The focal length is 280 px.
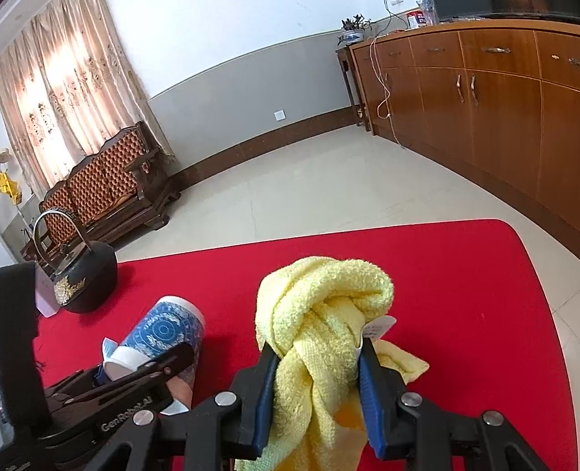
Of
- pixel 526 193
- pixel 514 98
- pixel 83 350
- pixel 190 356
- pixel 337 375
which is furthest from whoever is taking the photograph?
pixel 526 193

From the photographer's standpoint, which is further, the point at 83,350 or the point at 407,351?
the point at 83,350

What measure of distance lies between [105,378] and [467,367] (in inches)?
10.66

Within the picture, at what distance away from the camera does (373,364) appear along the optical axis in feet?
0.292

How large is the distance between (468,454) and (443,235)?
0.741 ft

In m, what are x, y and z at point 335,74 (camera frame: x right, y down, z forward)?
(0.368, -1.493, 2.222)

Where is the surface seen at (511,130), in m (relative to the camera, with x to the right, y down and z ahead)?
(0.775, -0.420, 0.722)

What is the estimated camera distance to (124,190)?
219.9 cm

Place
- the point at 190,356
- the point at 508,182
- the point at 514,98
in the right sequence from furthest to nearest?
1. the point at 508,182
2. the point at 514,98
3. the point at 190,356

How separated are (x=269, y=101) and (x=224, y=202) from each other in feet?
3.601

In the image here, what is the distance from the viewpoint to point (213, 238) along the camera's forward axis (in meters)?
1.486

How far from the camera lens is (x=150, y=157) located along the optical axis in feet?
6.843

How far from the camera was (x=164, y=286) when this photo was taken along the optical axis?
0.349 m

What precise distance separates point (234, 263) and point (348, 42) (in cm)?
237.3

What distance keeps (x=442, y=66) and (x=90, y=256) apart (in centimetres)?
137.9

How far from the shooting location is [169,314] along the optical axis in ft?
0.726

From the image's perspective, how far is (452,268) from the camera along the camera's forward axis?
20.5cm

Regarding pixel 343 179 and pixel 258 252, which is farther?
pixel 343 179

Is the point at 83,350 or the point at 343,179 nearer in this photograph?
the point at 83,350

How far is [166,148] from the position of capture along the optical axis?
2.321 m

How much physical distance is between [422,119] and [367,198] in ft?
1.901

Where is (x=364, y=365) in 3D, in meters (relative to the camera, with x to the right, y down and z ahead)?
(0.027, 0.046, 0.090)

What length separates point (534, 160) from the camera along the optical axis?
661 mm
